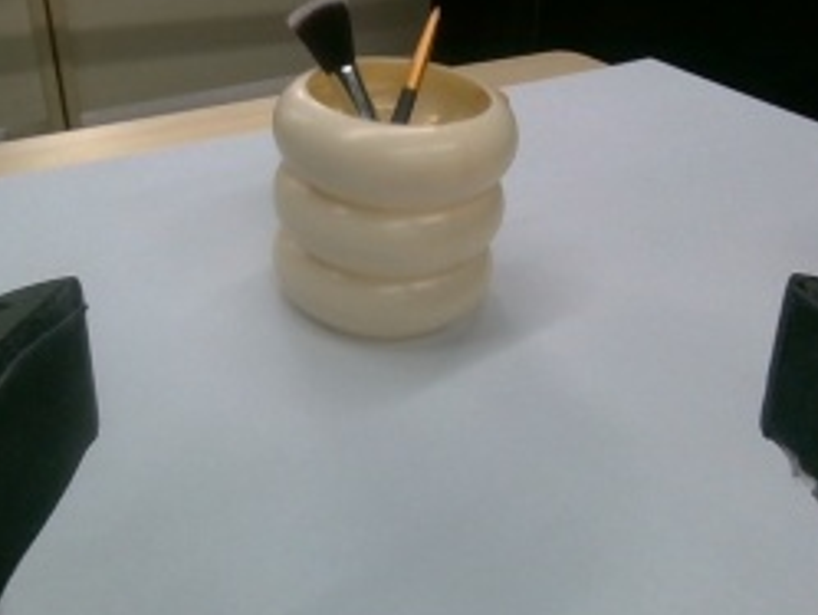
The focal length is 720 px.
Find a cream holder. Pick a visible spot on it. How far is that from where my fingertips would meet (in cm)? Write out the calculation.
Where the fingertips would meet: pixel (416, 304), depth ~ 11.4 cm
Cream holder: pixel (386, 189), depth ~ 26.9 cm
Ahead = object depth - fingertip depth = 26.9 - 11.4 = 15.5 cm
Right of the fingertips ~ 0.2 cm
Down from the fingertips ~ -3.3 cm
Total distance = sqrt(ahead**2 + right**2 + down**2) = sqrt(15.5**2 + 0.2**2 + (-3.3)**2) = 15.8 cm
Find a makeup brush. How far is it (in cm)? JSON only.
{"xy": [317, 18], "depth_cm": 29.7}
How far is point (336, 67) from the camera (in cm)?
30.5
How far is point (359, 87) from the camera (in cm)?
30.8
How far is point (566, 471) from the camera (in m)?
0.258
